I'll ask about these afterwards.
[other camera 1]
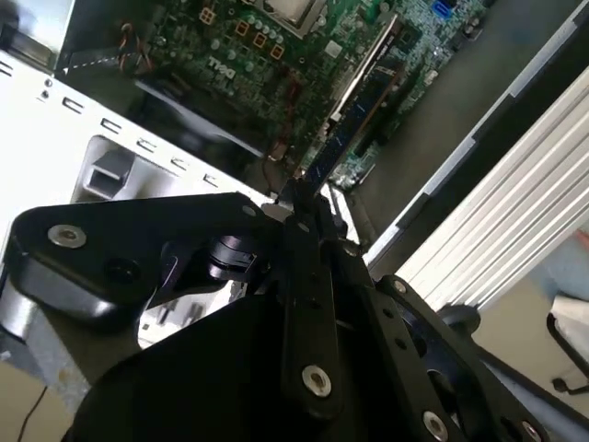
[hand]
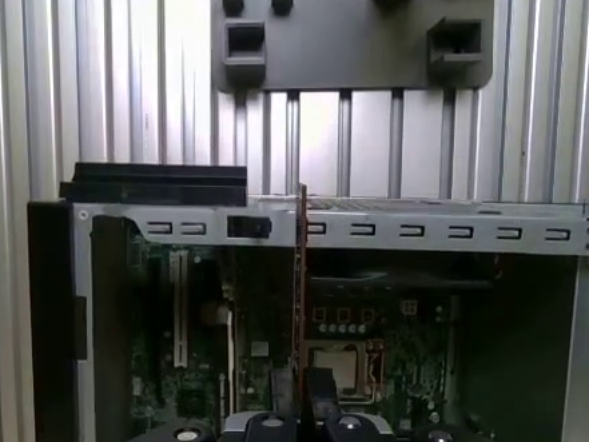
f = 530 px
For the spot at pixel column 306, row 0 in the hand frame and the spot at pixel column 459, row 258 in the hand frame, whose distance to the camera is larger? the spot at pixel column 306, row 0 in the hand frame
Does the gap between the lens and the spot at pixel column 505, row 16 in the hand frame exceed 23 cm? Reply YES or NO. YES
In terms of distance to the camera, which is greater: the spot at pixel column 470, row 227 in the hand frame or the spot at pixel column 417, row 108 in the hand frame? the spot at pixel column 417, row 108 in the hand frame
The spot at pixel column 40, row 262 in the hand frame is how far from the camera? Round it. around 23 cm
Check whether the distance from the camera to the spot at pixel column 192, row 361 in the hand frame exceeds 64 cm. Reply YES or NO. NO
